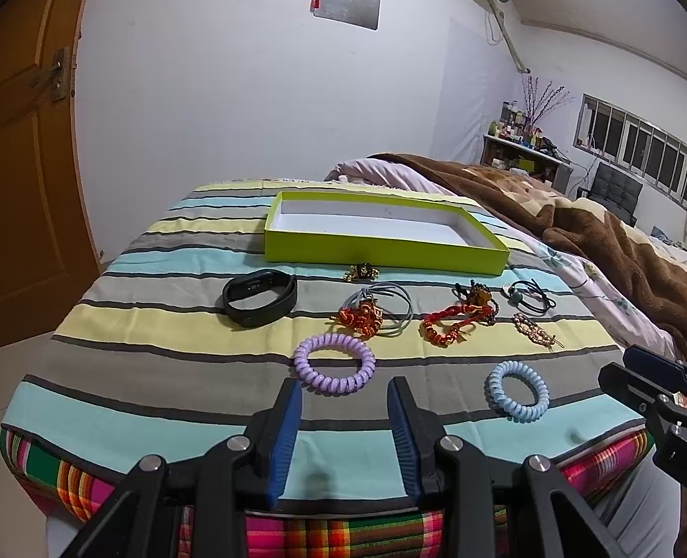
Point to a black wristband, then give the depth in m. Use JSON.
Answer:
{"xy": [259, 297], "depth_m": 0.254}

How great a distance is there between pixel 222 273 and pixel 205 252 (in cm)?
5.0

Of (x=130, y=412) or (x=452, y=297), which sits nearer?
(x=130, y=412)

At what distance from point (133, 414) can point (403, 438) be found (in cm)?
15.8

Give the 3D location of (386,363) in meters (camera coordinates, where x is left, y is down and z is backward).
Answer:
(-0.030, 0.058, -0.202)

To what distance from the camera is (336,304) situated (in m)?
0.255

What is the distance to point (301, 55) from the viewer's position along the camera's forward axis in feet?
3.763

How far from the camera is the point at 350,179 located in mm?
859

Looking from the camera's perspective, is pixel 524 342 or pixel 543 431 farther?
pixel 524 342

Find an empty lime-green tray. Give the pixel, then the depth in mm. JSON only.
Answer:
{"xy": [382, 253], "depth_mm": 306}

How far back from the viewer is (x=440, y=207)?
0.441 m

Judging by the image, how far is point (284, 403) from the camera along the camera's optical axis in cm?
9.7

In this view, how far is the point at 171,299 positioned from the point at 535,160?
8.959ft

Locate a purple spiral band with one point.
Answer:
[335,368]

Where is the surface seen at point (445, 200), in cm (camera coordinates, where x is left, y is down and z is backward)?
(-20.7, -16.3, -57.7)

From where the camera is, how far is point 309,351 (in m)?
0.202

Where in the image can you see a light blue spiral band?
(518,391)

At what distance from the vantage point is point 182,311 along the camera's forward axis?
8.85 inches

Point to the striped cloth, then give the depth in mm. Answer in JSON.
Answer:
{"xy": [151, 343], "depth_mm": 188}

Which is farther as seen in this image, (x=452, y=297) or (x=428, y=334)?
(x=452, y=297)

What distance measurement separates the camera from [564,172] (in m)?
1.873

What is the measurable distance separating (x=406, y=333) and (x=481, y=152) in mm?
2584
